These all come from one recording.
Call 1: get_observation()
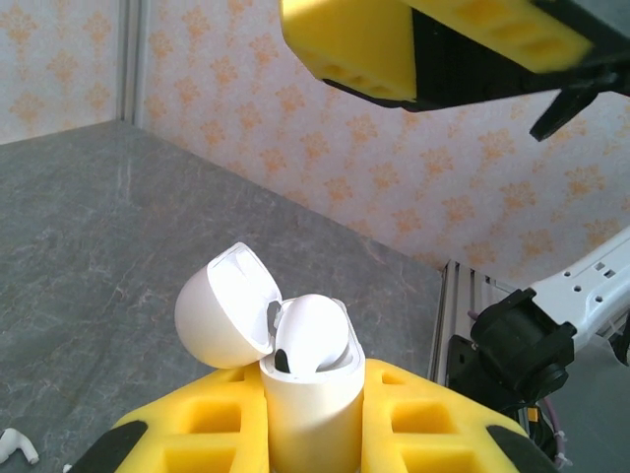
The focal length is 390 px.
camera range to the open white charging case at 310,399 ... 67 mm.
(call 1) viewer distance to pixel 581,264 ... 365 mm.
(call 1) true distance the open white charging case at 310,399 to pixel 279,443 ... 12 mm.
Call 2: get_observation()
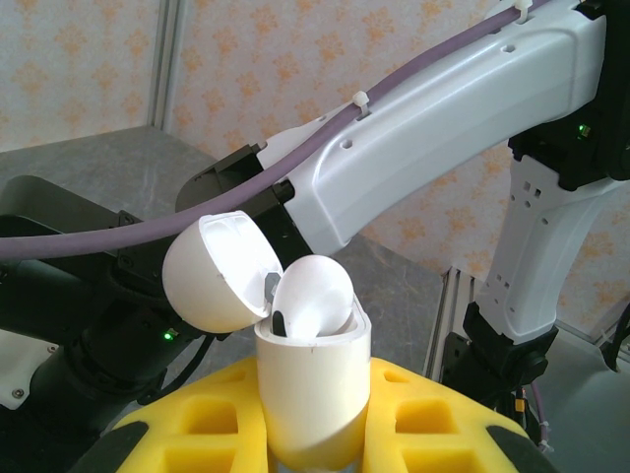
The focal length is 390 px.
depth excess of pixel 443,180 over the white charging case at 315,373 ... 650 mm.
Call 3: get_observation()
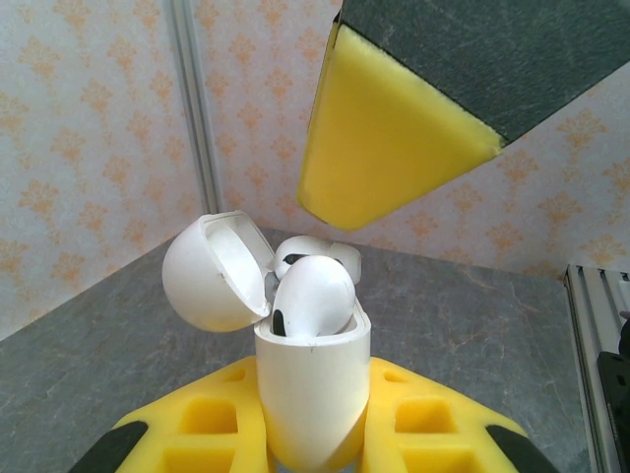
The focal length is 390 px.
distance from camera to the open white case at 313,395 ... 68 mm.
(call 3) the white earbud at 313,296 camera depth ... 71 mm.
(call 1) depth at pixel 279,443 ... 71 mm.
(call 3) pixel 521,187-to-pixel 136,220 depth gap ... 130 mm.
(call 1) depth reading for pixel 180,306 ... 72 mm.
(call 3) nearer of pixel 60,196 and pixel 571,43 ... Pixel 571,43.
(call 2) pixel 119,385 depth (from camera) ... 222 mm.
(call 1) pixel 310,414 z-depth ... 68 mm.
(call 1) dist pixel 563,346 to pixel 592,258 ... 91 mm.
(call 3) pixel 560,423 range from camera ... 384 mm.
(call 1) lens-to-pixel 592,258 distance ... 363 mm.
